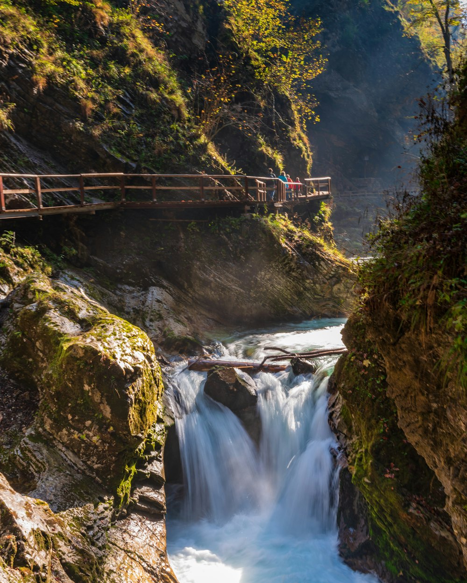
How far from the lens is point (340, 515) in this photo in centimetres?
844

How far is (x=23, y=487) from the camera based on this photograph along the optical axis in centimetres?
705

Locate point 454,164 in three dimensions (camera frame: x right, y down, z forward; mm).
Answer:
(2814, -1617, 6191)

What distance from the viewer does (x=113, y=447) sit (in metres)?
7.65

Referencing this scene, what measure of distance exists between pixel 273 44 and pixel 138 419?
68.7 ft

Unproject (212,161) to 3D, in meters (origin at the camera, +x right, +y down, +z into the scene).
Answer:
(-0.79, -4.85, 18.11)

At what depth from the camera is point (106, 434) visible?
7621 millimetres

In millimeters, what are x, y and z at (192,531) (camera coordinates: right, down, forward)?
(-751, 4416, 8922)

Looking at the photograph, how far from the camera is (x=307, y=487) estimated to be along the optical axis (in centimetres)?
901

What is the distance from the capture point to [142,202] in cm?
1479

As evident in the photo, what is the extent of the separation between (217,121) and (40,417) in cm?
1491

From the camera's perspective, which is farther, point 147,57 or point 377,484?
point 147,57

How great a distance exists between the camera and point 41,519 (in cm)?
616

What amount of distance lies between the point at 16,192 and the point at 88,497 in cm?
681

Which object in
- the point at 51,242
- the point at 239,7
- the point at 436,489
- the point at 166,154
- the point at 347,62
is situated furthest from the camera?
the point at 347,62

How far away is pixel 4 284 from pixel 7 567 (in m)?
6.37

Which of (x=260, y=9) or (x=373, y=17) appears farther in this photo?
(x=373, y=17)

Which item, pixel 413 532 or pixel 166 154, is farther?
pixel 166 154

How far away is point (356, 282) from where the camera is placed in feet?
23.8

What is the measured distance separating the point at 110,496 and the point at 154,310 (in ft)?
22.2

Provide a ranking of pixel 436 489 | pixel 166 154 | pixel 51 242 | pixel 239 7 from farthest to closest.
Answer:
pixel 239 7 > pixel 166 154 > pixel 51 242 > pixel 436 489

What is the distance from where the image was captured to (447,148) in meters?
6.37

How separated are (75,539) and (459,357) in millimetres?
5449
